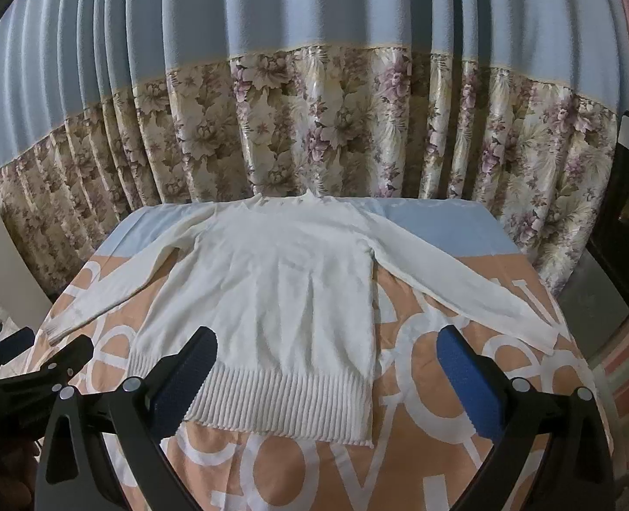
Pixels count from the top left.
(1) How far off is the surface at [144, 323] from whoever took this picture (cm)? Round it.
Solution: approx. 36 centimetres
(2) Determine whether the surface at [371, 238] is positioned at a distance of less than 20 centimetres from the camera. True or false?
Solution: false
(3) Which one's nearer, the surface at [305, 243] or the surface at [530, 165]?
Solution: the surface at [305, 243]
